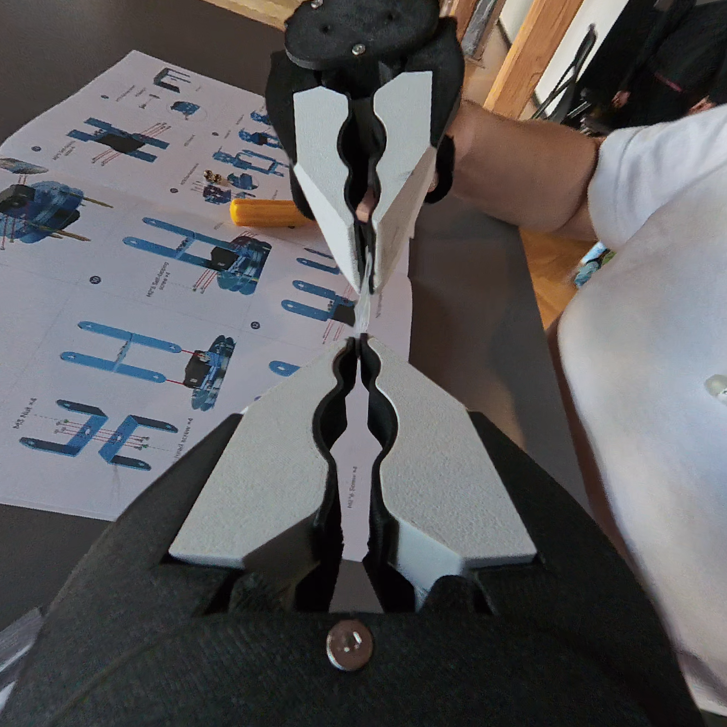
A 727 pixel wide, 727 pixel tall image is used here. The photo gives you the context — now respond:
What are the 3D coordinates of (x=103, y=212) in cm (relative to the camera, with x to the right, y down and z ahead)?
(-15.6, -9.0, 23.4)

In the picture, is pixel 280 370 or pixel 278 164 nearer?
pixel 280 370

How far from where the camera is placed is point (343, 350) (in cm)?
12.3

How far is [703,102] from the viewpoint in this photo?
280.8 centimetres

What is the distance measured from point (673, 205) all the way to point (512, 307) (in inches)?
5.13

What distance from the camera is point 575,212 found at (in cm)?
38.7

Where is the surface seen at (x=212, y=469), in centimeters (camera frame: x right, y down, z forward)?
(-3.2, 2.2, 8.0)

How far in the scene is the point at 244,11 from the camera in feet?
11.306

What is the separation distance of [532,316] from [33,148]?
38.8 centimetres

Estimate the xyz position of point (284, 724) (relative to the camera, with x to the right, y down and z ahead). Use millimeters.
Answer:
(-9, 41, 42)

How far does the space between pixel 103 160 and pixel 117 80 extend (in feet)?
0.414

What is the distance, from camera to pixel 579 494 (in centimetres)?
23.8

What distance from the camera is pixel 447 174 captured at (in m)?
0.220

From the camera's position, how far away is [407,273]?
309 mm

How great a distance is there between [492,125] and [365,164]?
0.191 metres

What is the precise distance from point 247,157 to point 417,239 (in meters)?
0.162

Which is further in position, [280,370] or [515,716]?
[280,370]

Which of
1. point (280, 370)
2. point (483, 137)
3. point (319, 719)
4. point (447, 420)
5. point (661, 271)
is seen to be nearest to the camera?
point (319, 719)

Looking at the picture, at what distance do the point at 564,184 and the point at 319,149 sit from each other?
28.9 cm

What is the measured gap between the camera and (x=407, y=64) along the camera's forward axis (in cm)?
17.9

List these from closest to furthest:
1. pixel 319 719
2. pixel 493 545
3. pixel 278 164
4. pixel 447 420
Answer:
pixel 319 719, pixel 493 545, pixel 447 420, pixel 278 164

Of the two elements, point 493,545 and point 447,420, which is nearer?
point 493,545

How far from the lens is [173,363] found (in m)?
0.202
